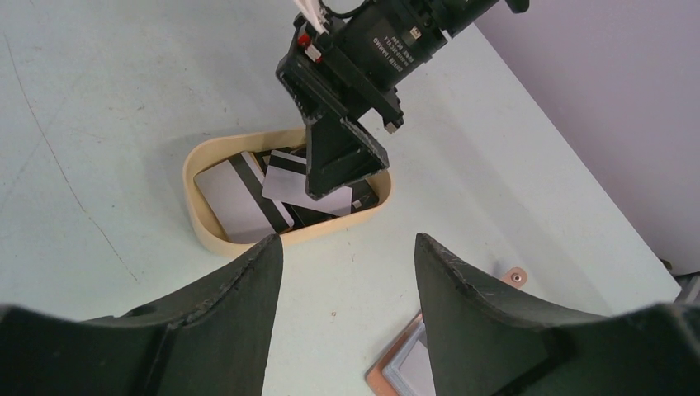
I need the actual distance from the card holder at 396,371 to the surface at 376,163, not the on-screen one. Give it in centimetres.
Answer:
17.9
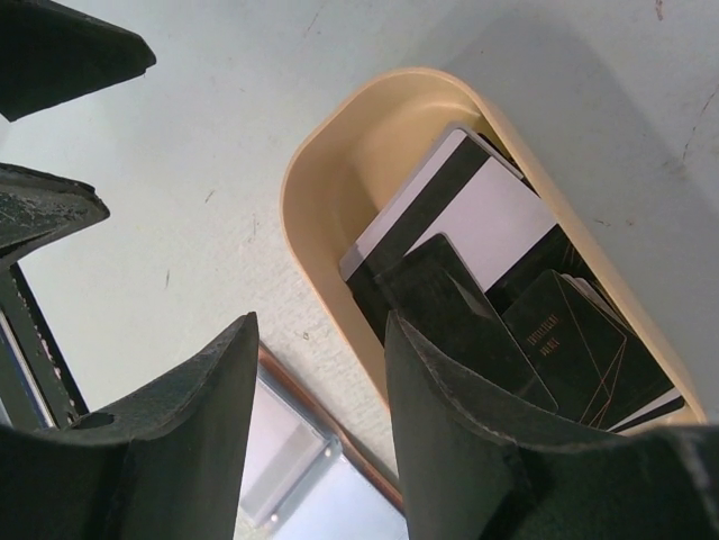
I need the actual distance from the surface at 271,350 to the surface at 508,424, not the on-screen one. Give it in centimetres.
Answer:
23.1
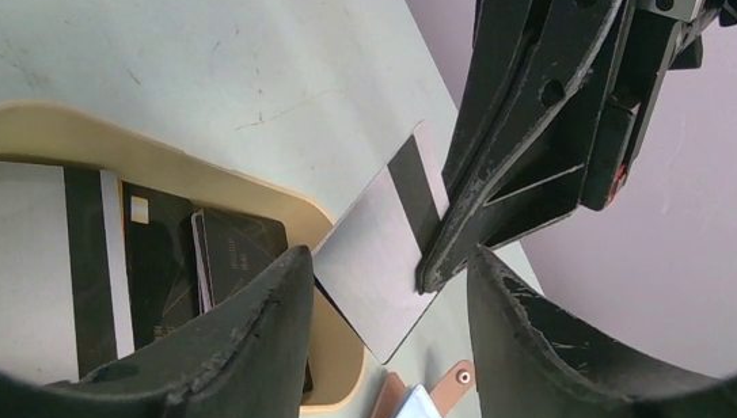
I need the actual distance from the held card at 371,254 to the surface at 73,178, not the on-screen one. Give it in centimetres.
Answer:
11.7
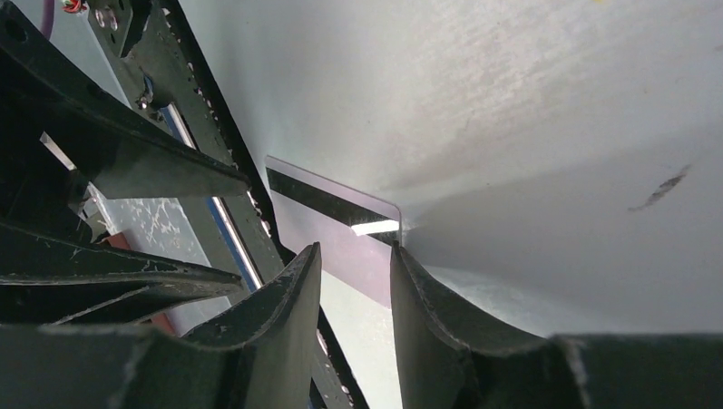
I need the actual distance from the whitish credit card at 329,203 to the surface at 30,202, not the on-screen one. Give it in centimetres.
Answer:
12.4
